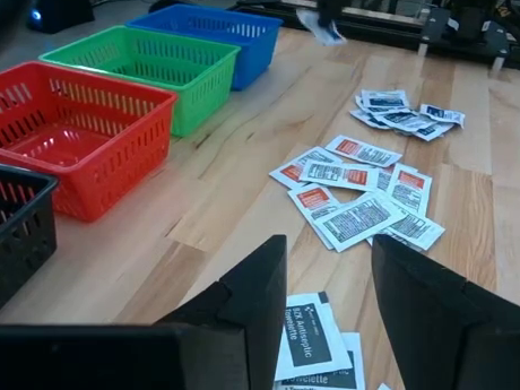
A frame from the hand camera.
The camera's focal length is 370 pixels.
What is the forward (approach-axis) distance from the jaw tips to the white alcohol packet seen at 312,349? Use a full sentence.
Along where the gripper points, the separation between its tips and the white alcohol packet seen at 312,349 is 0.053 m.

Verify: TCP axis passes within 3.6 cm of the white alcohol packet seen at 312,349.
no

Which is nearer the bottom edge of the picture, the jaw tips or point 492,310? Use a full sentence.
Point 492,310 is nearer the bottom of the picture than the jaw tips.

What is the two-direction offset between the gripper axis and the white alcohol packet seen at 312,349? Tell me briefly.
You'd move 0.003 m left and 0.088 m down.

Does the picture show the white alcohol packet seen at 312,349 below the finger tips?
Yes.

